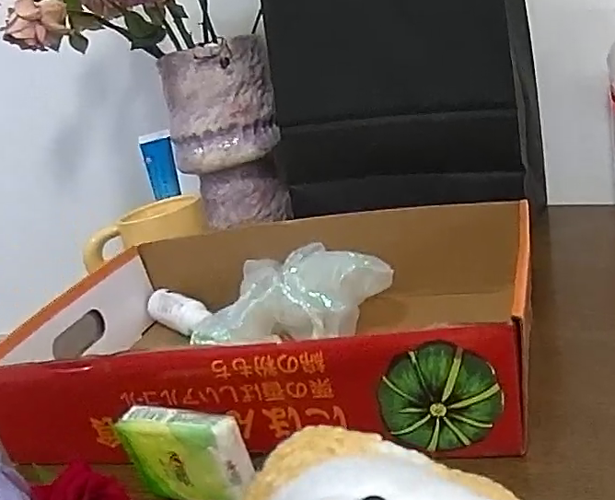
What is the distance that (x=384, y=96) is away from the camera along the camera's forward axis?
66.9 centimetres

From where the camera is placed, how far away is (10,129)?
3.531 ft

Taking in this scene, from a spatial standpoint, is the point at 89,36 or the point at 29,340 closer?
the point at 29,340

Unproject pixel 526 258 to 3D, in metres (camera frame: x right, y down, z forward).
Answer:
(0.117, 0.002, 0.360)

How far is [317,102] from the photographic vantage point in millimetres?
704

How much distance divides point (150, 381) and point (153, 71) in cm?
67.9

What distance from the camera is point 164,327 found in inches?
22.91

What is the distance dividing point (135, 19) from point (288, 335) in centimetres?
49.7

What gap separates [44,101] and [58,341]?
0.67 metres

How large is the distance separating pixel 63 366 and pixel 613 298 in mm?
374

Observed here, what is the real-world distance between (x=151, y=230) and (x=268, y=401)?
15.98 inches

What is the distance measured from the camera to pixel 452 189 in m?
0.66

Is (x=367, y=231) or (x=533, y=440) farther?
(x=367, y=231)

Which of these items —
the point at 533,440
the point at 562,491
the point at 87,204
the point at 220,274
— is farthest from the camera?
the point at 87,204

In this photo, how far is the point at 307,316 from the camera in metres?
0.44

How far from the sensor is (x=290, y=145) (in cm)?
73.3

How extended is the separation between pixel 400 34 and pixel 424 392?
1.435 ft

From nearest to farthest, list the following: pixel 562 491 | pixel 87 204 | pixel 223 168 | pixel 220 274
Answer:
pixel 562 491
pixel 220 274
pixel 223 168
pixel 87 204

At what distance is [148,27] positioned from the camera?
2.486ft

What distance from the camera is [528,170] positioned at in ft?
2.10

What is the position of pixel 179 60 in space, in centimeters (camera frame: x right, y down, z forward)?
(-14.5, -22.0, 75.2)

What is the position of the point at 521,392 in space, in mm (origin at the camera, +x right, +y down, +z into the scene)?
(97, 63, 295)

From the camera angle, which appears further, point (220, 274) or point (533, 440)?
point (220, 274)
